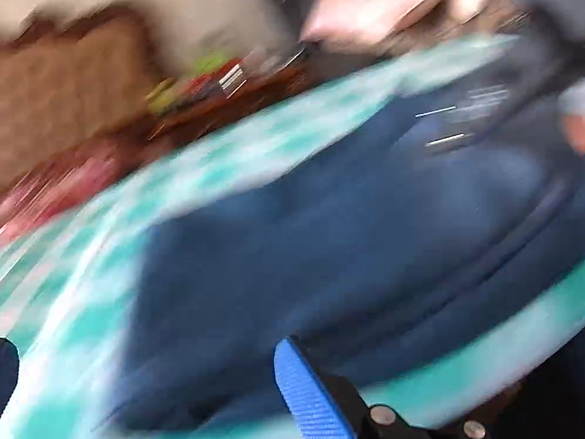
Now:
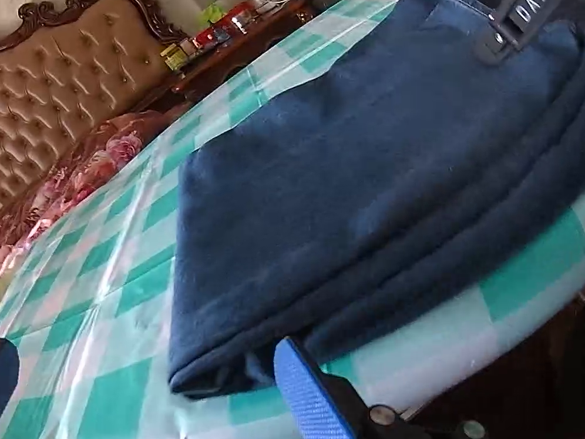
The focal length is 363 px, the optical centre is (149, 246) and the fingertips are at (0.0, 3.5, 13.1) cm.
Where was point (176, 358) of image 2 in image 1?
[116, 399]
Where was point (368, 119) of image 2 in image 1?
[322, 224]
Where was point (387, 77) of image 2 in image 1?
[350, 187]
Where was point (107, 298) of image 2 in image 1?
[54, 333]
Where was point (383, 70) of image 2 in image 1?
[348, 180]
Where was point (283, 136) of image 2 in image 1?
[245, 221]
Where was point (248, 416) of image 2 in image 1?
out of view
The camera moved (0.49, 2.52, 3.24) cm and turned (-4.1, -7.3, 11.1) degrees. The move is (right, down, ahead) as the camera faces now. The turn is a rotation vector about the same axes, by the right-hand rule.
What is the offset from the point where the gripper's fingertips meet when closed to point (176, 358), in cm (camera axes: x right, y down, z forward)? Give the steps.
In image 1: (116, 399)
Lens distortion: too large to triangulate
Estimated depth ≈ 15.3 cm
Right of the camera ≈ 1.2 cm
Down from the camera ≈ 4.9 cm
From the fingertips = (right, down, depth) − fingertips = (1.2, 4.9, 15.3) − (0.0, 3.5, 13.1) = (1.2, 1.4, 2.2) cm
Between the fingers? no
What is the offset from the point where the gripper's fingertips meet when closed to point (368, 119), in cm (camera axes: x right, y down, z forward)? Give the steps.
In image 1: (322, 224)
Lens distortion: too large to triangulate
Estimated depth ≈ 16.9 cm
Right of the camera ≈ 12.4 cm
Down from the camera ≈ -7.2 cm
From the fingertips = (right, down, depth) − fingertips = (12.4, -7.2, 16.9) − (0.0, 3.5, 13.1) = (12.4, -10.7, 3.8) cm
Between the fingers? no
